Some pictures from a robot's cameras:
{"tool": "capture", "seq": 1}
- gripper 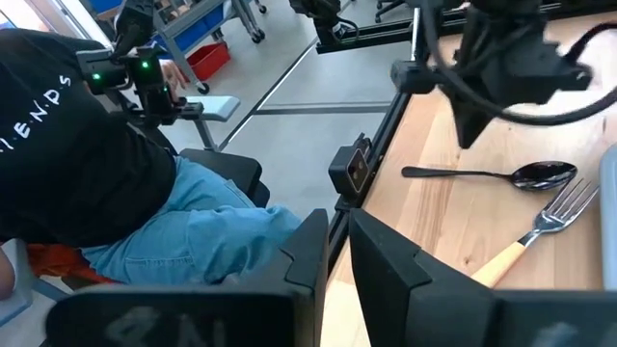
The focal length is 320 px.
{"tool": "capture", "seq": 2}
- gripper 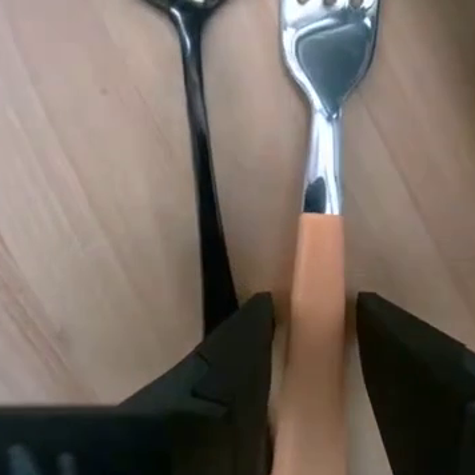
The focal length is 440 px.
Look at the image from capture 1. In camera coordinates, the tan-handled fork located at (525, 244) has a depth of 28.1 centimetres.
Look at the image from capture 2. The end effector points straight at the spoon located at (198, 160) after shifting 2.8 centimetres left and 3.8 centimetres up.
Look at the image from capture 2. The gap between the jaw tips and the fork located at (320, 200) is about 3.0 centimetres.
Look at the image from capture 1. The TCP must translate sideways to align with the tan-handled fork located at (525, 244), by 18.6 centimetres right.
